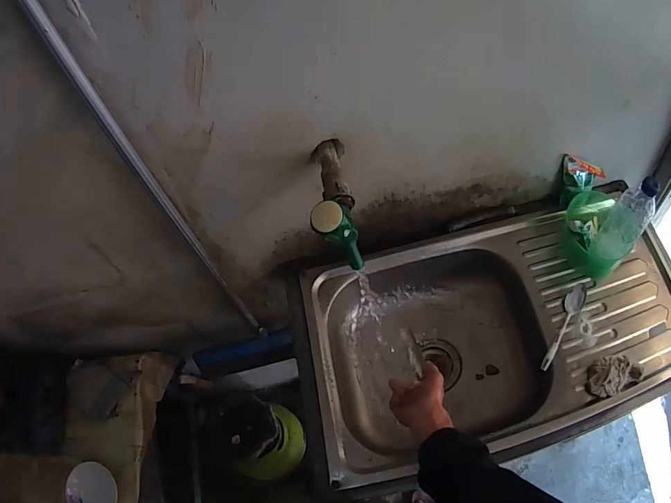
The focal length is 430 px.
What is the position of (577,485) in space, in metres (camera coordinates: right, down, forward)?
(0.824, 0.740, 1.073)

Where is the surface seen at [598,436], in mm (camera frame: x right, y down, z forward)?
(928, 608, 1153)

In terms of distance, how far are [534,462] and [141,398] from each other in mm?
1225

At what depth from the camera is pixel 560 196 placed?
78.1 cm

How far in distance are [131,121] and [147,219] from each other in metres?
0.19

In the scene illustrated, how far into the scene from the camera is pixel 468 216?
0.79 m

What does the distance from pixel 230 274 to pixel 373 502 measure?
941 mm

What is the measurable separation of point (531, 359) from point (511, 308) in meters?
0.11

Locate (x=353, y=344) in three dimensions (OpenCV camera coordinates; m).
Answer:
(0.036, 0.180, 0.811)

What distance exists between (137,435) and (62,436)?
0.23 m

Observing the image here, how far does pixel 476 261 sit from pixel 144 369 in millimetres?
853

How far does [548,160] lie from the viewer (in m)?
0.73

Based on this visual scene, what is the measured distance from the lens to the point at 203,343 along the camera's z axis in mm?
998

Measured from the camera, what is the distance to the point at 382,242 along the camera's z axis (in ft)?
2.63

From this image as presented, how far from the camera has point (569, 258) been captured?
701 millimetres

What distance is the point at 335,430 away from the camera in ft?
2.08

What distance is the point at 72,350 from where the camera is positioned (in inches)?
36.32

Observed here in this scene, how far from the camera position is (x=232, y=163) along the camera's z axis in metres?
0.61
